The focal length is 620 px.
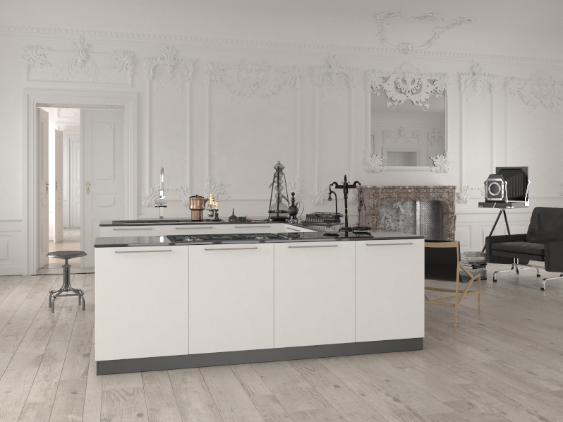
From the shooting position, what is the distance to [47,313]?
623 centimetres

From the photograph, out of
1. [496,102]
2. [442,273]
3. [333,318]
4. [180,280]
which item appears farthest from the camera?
[496,102]

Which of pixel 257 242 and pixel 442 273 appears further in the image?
pixel 442 273

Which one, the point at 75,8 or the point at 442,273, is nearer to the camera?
the point at 442,273

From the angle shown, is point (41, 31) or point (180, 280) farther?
point (41, 31)

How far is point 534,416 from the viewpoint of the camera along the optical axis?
3.55 metres

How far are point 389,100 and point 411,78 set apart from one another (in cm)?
55

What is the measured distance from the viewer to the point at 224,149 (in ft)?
30.9

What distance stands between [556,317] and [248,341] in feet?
10.8

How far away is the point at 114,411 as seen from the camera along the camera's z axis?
361 centimetres

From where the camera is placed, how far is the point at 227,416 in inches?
139

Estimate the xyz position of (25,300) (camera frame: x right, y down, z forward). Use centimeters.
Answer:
(-283, 98, 693)

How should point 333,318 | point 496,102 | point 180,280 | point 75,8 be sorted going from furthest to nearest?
point 496,102
point 75,8
point 333,318
point 180,280

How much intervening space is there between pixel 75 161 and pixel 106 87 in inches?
361

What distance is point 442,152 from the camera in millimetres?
10401

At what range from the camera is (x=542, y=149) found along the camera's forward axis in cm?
1091

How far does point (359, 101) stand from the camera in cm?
997

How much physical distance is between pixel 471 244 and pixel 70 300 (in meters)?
6.69

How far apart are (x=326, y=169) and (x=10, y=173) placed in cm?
464

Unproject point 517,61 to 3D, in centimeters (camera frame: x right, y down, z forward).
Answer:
(408, -259, 1068)

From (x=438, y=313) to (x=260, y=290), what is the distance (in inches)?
96.7

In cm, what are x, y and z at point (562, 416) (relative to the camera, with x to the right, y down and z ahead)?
(157, 115, 354)

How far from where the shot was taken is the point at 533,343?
5113 millimetres
